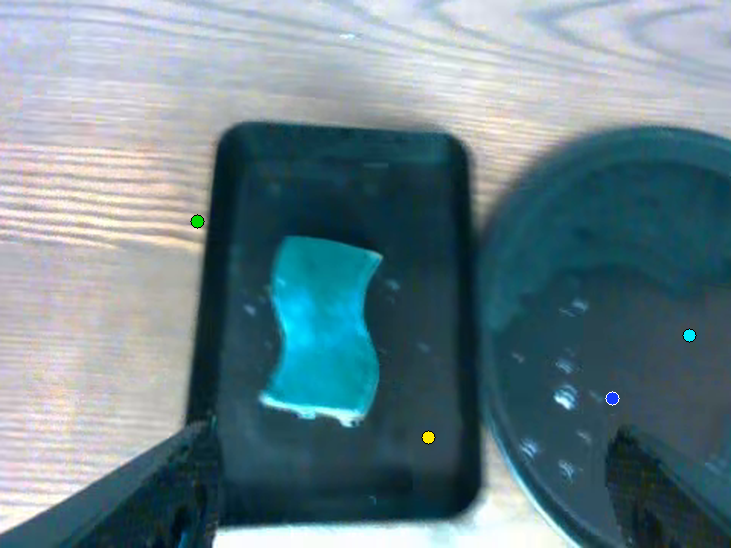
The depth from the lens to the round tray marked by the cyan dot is 14.4 inches.
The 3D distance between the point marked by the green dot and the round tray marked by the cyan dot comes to 15.4 inches.
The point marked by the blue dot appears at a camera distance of 13.8 inches.
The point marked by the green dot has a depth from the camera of 15.3 inches.
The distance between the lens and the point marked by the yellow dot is 13.5 inches.
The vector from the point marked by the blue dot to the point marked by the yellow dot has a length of 5.6 inches.
